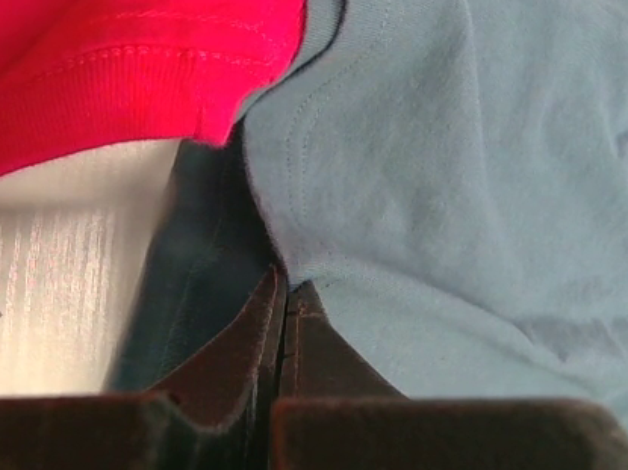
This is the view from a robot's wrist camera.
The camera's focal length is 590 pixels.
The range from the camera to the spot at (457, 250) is 20.2 cm.
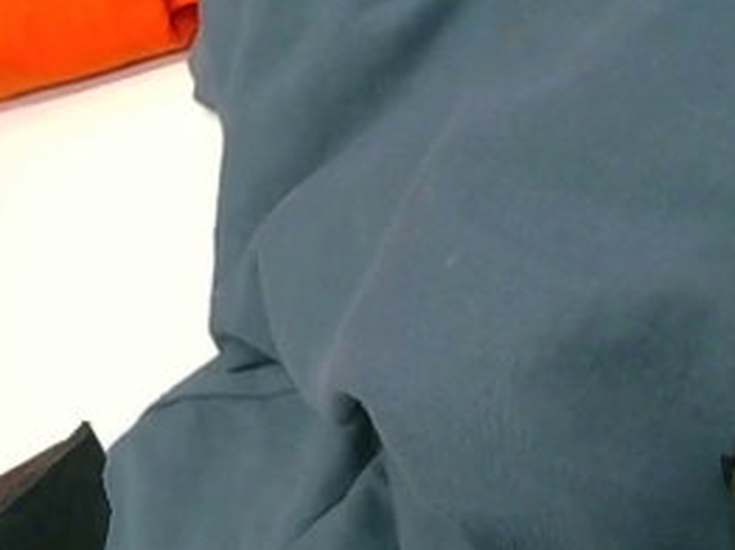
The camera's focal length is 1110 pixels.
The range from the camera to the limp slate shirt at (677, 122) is 17.6 cm.
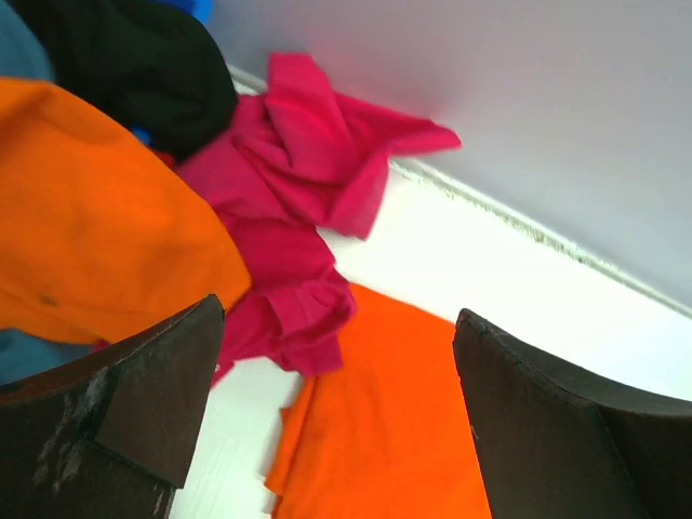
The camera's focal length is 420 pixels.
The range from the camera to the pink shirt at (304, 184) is 29.7 cm.
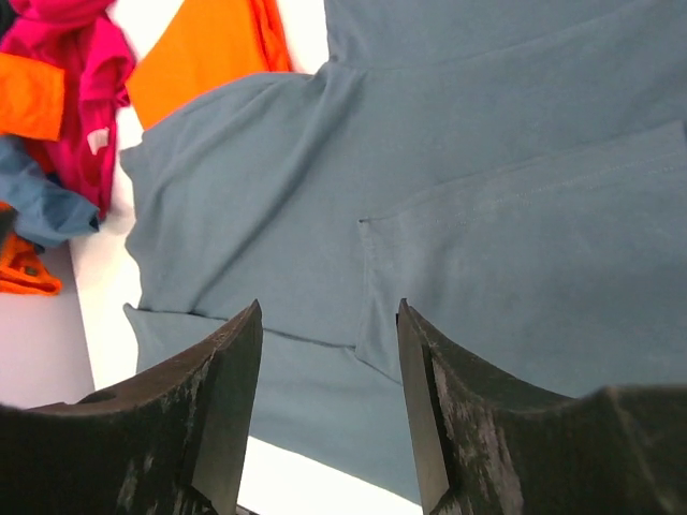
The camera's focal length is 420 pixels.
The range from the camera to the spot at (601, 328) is 22.6 cm.
